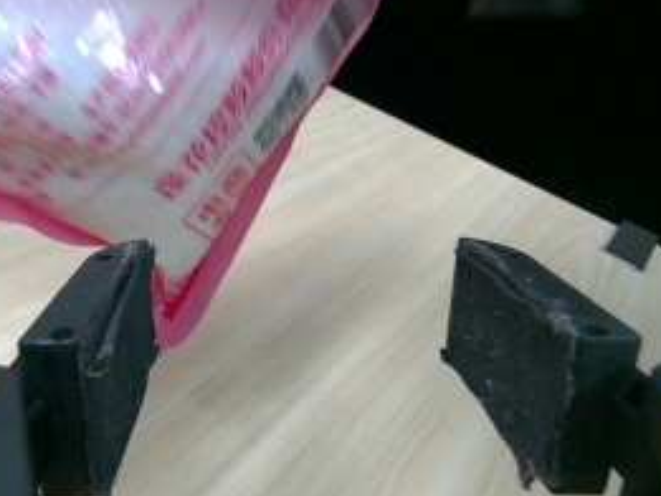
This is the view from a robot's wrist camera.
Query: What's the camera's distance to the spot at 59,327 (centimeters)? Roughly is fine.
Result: 7 centimeters
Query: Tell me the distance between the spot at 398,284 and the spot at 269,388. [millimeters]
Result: 88 millimeters
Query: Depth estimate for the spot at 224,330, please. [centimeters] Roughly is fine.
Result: 20 centimeters
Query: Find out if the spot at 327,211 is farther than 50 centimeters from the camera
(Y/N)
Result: N
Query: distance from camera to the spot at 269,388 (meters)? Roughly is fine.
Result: 0.19 meters
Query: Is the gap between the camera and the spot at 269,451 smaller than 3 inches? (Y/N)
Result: N
